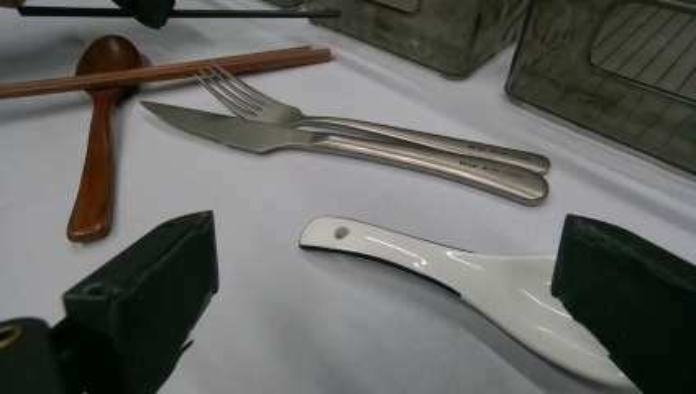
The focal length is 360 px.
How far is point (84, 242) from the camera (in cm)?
16.2
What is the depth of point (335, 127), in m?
0.19
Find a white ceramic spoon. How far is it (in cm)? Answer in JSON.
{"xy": [501, 283], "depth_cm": 13.0}
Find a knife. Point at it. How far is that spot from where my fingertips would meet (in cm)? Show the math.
Where the fingertips would meet: pixel (375, 217), depth ≈ 11.2 cm
Knife: pixel (503, 179), depth ≈ 16.0 cm
Ahead = object depth − fingertip depth = 16.0 − 11.2 = 4.8 cm
Right of the fingertips ≈ 6.1 cm
Down from the fingertips ≈ -1.4 cm
Straight-line distance = √(ahead² + right² + down²) = √(4.8² + 6.1² + (-1.4)²) = 7.9 cm
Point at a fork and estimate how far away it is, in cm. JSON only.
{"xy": [242, 99], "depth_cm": 21.9}
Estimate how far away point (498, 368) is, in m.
0.11
